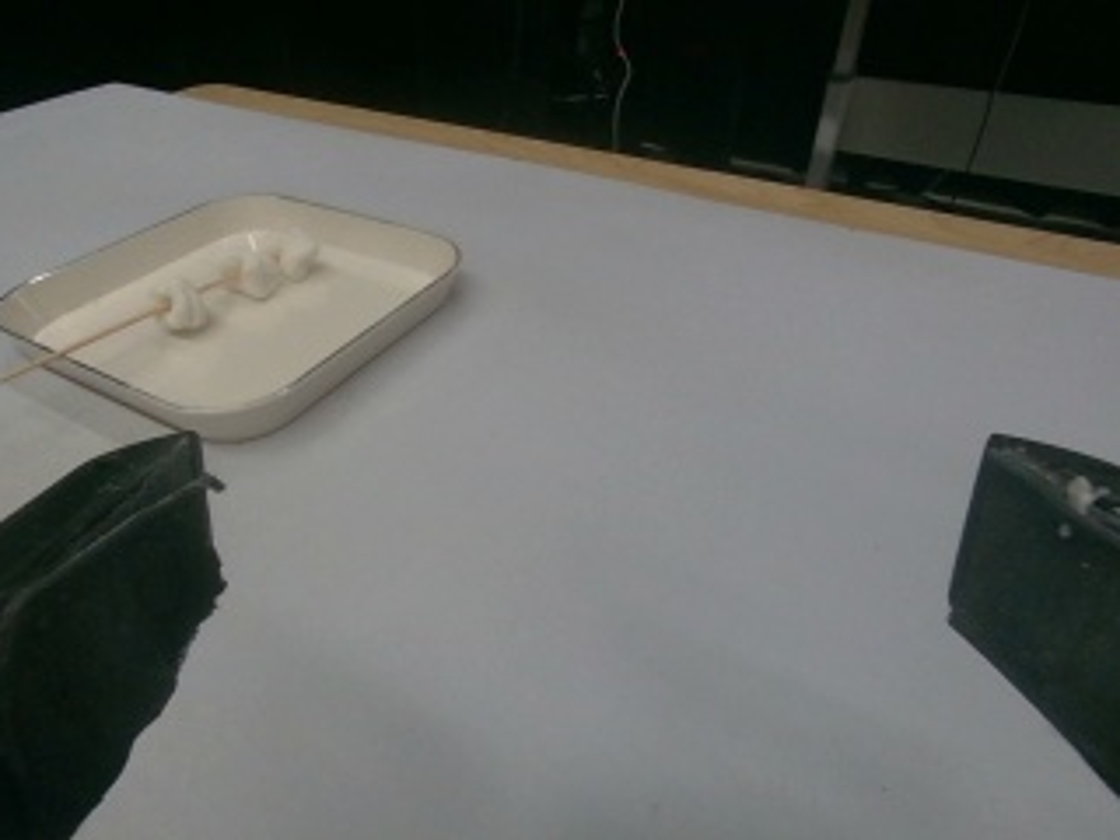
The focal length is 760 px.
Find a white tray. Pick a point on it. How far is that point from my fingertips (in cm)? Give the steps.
Where the fingertips would meet: at (562, 463), depth ≈ 11.2 cm
White tray: at (229, 379), depth ≈ 28.6 cm
Ahead = object depth − fingertip depth = 28.6 − 11.2 = 17.4 cm
Right of the fingertips ≈ -11.2 cm
Down from the fingertips ≈ -2.1 cm
Straight-line distance = √(ahead² + right² + down²) = √(17.4² + (-11.2)² + (-2.1)²) = 20.8 cm
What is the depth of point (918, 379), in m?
0.283
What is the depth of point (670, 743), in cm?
17.2
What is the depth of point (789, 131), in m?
1.655
